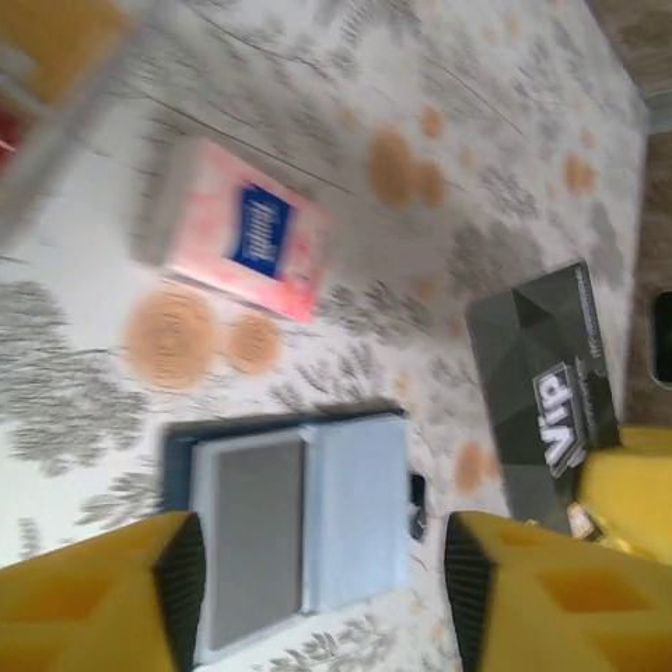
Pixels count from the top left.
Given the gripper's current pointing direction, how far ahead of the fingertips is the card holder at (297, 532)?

12.5 cm.

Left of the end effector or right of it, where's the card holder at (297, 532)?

Left.

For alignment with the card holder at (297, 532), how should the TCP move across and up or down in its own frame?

1.0 cm to the left; 12.7 cm down.

